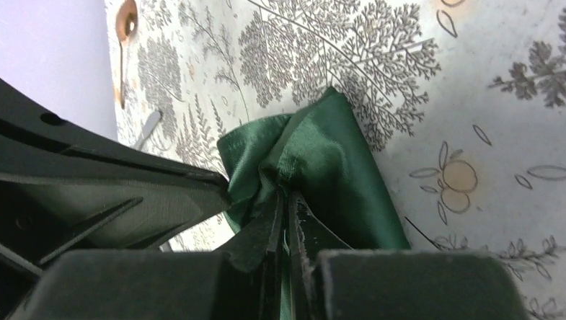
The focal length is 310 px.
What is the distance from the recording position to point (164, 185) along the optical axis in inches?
4.92

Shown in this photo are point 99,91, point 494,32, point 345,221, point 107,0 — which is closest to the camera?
point 494,32

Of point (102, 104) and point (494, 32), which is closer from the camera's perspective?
point (494, 32)

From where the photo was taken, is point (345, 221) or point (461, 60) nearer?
point (461, 60)

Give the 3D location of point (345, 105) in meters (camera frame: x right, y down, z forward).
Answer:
(0.024, -0.021, 0.118)

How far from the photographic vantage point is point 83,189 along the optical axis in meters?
0.12

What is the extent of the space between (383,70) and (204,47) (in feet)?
0.50

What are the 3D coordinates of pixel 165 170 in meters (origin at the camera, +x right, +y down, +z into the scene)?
(-0.049, 0.004, 0.132)

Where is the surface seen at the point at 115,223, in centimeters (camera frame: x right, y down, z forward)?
(-7.3, 2.8, 13.5)

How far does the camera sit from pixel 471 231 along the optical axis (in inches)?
3.60

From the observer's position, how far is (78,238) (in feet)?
0.42

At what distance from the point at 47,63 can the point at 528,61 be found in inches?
25.75

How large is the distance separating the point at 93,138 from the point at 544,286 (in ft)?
0.54

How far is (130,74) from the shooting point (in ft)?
1.39

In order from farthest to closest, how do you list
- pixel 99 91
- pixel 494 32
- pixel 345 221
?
1. pixel 99 91
2. pixel 345 221
3. pixel 494 32

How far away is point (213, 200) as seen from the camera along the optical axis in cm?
13.3

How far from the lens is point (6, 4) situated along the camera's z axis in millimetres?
463

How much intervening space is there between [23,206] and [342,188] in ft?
0.42

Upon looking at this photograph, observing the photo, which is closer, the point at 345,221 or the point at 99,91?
the point at 345,221

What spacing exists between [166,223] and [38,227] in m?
0.05

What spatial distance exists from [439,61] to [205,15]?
0.17 metres

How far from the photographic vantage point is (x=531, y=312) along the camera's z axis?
0.08 metres

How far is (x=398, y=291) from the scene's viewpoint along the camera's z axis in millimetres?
31
